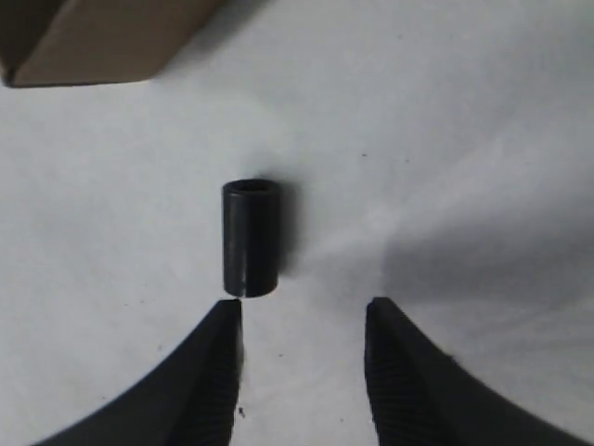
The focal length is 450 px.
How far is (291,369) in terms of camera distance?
0.524 feet

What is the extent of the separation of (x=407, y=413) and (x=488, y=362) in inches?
2.82

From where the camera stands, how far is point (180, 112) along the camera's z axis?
6.10 inches

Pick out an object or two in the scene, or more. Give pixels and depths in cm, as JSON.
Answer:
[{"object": "black sleeve", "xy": [251, 238], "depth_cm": 13.4}]

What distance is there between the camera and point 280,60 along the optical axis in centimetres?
13.7

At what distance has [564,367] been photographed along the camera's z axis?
12.4cm

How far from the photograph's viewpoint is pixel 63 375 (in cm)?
21.1

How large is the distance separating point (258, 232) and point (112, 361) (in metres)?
0.108

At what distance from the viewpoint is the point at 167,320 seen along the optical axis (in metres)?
0.178

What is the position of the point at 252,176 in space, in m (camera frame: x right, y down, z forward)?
(-0.016, -0.009, 0.149)

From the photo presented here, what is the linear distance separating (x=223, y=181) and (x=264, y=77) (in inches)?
1.47

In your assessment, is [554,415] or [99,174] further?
[99,174]

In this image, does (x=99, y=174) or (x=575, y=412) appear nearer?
(x=575, y=412)

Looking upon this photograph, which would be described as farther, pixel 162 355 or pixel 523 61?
pixel 162 355

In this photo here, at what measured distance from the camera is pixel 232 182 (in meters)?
0.143

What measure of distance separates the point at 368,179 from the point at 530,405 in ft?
0.257

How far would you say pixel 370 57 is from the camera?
0.127 metres

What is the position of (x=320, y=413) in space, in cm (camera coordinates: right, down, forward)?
(0.6, 7.3, 15.9)
